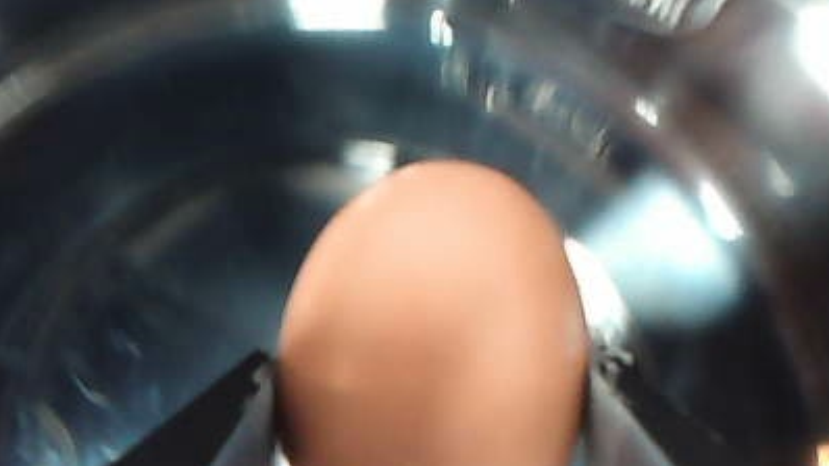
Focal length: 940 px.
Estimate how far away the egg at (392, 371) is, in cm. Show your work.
Actual size ≈ 4.0 cm
Opposite edges: (277, 360), (582, 391)
Apparent size = sqrt((582 - 277)^2 + (391 - 360)^2) = 307 px
Distance = focal length * actual size / apparent size = 940 * 4.0 / 307 = 12.2 cm
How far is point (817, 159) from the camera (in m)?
0.151
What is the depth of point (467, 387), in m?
0.113
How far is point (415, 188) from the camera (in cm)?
12.9
